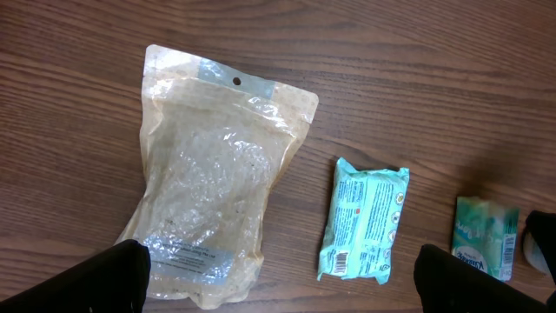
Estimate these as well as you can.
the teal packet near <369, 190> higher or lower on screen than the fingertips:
higher
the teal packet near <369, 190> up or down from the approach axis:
down
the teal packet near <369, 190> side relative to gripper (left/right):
right
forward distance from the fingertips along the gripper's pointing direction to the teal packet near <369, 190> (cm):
16.2
